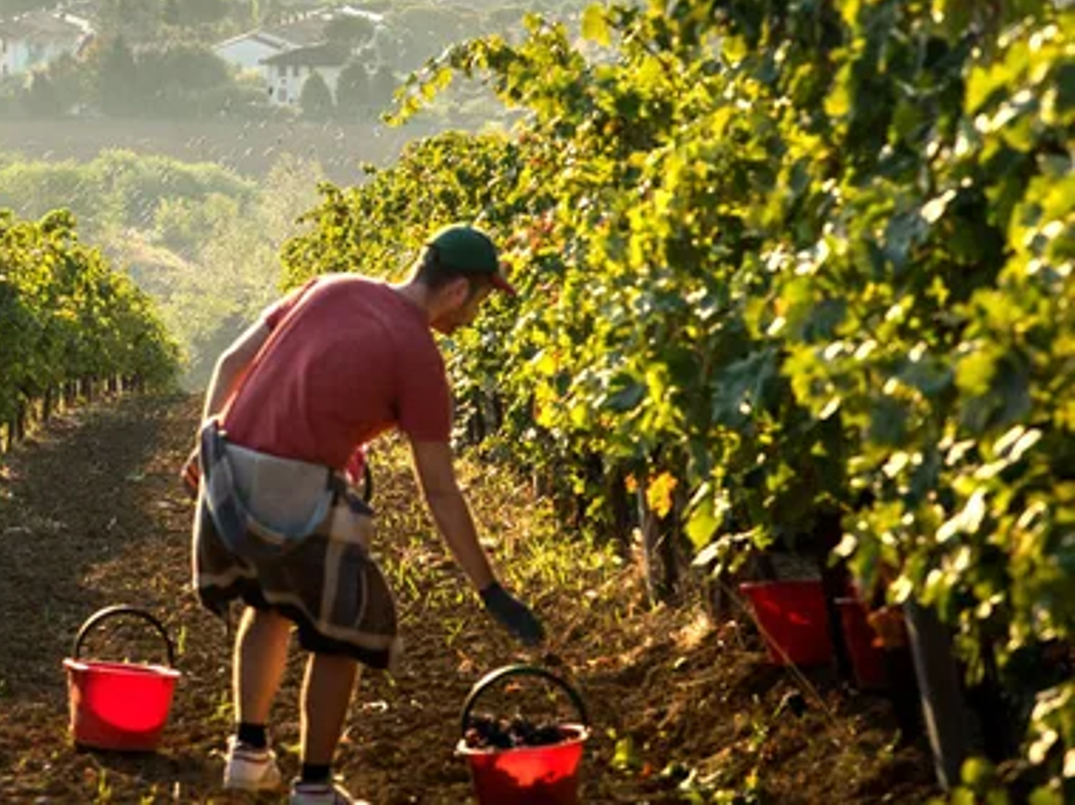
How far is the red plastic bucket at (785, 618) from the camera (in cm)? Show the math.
Edge pixels: (739, 595), (825, 595)
Real size ≈ 26.7 cm
Apparent size = 825 − 739 = 86 px
Focal length ≈ 2900 px
Depth = focal length × real size / apparent size = 2900 × 26.7 / 86 = 900.3 cm
